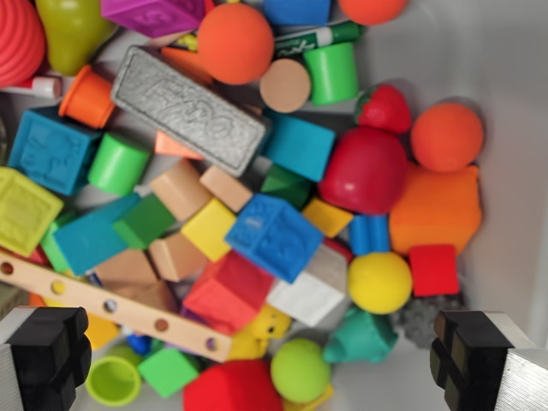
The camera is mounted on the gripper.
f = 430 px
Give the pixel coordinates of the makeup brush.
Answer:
No makeup brush in this image
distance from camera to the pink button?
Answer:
Not found
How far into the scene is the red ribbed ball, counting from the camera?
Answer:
Roughly 0.327 m
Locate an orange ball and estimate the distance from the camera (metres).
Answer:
(235, 43), 0.319 m
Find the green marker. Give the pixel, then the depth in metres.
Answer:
(318, 39), 0.371 m
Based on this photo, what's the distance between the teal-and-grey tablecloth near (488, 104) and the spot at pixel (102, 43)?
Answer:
Not in frame
